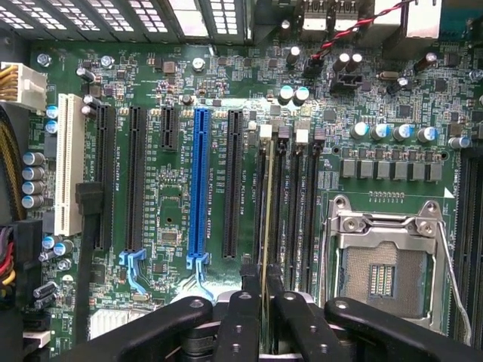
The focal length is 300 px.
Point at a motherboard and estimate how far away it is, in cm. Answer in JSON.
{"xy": [230, 158], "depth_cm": 18.2}
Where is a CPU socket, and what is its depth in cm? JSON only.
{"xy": [385, 258], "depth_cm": 18.3}
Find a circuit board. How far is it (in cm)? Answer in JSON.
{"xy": [242, 79], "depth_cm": 18.8}
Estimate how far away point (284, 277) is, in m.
0.19
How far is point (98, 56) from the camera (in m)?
0.19
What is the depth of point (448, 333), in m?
0.18
